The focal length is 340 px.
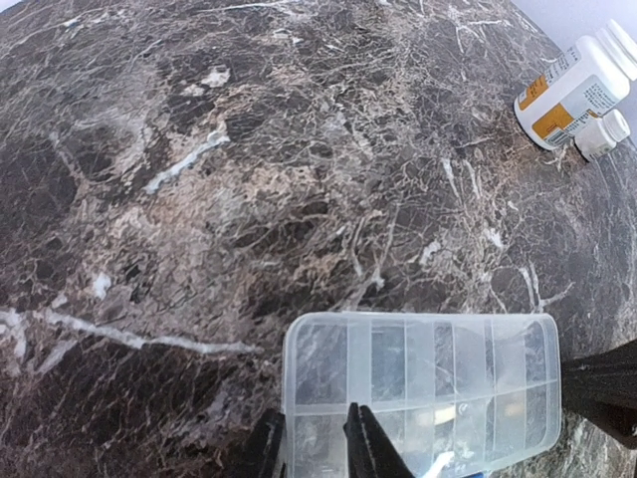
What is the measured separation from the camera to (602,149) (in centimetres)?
21.2

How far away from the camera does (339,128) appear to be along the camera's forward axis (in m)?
0.158

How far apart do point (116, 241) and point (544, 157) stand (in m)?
0.270

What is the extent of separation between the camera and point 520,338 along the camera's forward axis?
5.76 inches

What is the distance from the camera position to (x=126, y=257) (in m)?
0.113

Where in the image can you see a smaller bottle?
[602, 134]

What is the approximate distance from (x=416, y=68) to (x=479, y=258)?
0.417 ft

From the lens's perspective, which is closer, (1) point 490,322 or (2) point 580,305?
(1) point 490,322

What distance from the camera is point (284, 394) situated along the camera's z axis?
0.110 metres

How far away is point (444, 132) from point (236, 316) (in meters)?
0.149

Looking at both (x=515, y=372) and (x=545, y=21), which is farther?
(x=545, y=21)

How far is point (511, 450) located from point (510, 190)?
14.5 centimetres

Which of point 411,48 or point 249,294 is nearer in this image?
point 249,294

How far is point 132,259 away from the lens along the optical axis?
0.113 m

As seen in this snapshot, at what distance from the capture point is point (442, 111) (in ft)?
0.610

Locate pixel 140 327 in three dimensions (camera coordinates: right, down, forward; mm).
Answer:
(-59, 30, 107)

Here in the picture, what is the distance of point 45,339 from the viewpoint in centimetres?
9.4

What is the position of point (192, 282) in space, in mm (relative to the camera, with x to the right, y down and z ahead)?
(-42, 15, 117)
